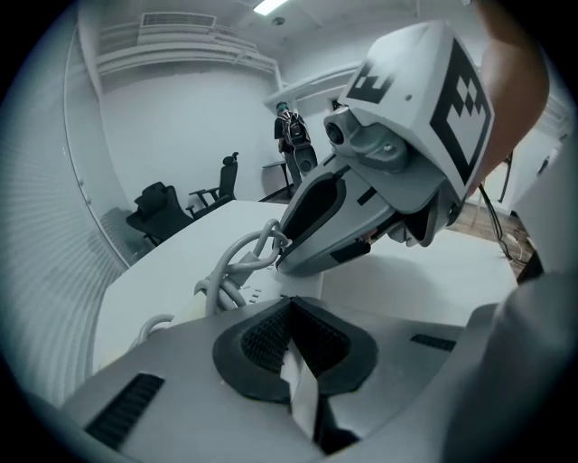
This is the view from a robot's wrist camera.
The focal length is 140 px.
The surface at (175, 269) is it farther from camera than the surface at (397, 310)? Yes
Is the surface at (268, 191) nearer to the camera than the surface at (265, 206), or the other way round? The nearer one is the surface at (265, 206).
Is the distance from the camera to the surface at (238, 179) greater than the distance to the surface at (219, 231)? Yes
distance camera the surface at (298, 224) Somewhere near 5.4 inches.
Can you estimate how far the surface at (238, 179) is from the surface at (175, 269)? Roughly 92.9 inches in a straight line.
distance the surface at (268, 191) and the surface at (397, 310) Around 115.1 inches.
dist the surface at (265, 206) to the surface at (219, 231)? Just about 6.0 inches.
